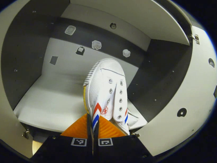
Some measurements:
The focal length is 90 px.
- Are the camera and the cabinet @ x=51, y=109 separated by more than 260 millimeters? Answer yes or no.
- No.
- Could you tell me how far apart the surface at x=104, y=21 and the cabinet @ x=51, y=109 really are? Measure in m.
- Around 0.426 meters.
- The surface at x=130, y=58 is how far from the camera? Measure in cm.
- Around 41.3 centimeters.
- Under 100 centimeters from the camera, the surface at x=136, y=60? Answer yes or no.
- Yes.
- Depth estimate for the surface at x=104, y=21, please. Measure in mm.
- Around 279 millimeters.
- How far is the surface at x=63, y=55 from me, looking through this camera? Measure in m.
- Around 0.304 meters.
